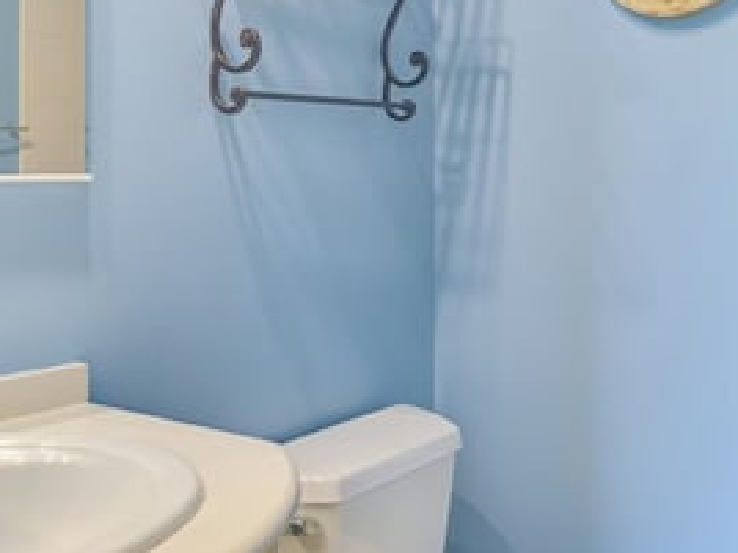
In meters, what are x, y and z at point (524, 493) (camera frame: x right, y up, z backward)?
(0.30, -0.41, -1.80)

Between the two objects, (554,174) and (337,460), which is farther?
(554,174)

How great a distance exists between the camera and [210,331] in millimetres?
1402

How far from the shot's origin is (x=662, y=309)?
160 cm

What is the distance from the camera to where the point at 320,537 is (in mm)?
1368

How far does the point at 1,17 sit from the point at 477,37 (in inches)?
34.3

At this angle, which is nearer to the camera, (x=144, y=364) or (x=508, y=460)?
(x=144, y=364)

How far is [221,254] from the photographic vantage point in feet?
4.62

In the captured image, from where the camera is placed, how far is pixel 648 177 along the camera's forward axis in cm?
158

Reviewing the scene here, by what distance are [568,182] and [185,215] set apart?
71 cm

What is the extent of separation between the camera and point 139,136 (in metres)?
1.29

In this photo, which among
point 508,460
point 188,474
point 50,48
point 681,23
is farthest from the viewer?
point 508,460

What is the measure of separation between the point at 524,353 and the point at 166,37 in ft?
2.92

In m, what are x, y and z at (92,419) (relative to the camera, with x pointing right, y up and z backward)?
(-0.32, -0.16, -1.16)

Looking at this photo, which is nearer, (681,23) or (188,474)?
(188,474)

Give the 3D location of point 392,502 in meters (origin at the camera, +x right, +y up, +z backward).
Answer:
(0.04, -0.34, -1.45)

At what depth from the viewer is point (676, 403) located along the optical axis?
5.27 feet

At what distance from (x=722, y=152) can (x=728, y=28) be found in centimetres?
21

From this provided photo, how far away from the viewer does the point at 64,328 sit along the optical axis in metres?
1.23

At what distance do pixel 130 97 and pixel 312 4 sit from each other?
0.39 metres

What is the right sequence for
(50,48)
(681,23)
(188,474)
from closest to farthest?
1. (188,474)
2. (50,48)
3. (681,23)

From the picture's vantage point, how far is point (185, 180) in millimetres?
1347

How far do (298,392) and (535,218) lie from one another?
21.3 inches
